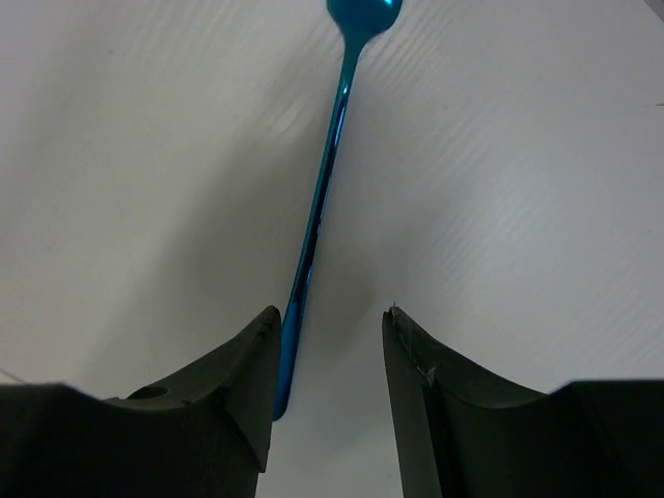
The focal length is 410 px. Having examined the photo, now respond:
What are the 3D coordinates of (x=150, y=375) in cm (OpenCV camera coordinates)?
(-8.1, 5.3, 17.6)

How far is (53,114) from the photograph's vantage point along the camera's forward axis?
0.463 feet

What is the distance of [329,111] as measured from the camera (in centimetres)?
14.1

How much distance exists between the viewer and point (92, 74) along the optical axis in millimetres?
137

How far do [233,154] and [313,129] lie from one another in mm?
30

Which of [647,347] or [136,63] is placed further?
[647,347]

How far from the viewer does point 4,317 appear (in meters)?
0.166

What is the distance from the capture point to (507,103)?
0.463ft

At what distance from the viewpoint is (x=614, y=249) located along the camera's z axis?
0.160m

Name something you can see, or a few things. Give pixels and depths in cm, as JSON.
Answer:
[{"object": "shiny bright blue metal utensil", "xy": [322, 197], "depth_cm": 15.1}]

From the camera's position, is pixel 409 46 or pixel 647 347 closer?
pixel 409 46

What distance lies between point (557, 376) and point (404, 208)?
10.5cm

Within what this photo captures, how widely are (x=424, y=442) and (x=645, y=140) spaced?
13.9cm

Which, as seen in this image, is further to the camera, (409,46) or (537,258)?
(537,258)

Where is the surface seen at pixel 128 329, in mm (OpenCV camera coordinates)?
(-87, 32, 169)

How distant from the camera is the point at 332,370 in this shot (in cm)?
17.6

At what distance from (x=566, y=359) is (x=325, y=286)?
0.110 metres

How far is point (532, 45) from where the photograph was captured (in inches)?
5.33
